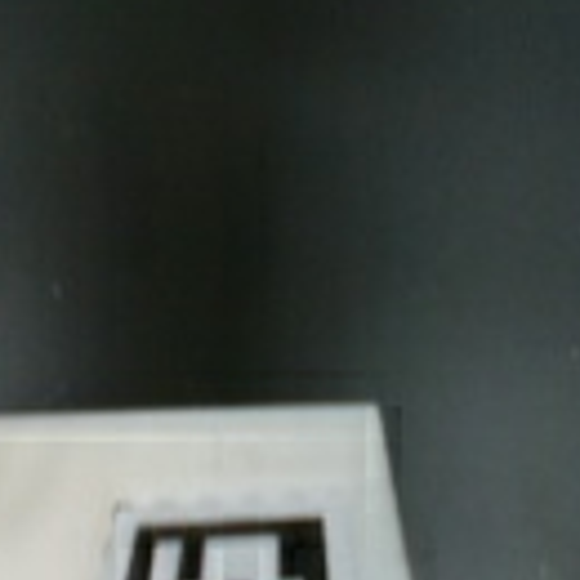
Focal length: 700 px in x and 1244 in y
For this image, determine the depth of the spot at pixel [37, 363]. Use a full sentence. Along the camera's viewing axis, the spot at pixel [37, 363] is 14.6 cm out.
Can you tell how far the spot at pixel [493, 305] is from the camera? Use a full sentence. The estimated depth of the spot at pixel [493, 305] from the camera is 13.5 cm.
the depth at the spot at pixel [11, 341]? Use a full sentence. Looking through the camera, the spot at pixel [11, 341] is about 14.5 cm away.
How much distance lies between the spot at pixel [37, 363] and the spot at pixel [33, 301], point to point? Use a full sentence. Going straight from the spot at pixel [37, 363] to the spot at pixel [33, 301] covers 0.8 cm.
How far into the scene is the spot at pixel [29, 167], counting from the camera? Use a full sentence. From the lens, the spot at pixel [29, 167] is about 13.8 cm away.
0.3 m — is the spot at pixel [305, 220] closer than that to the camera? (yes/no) yes
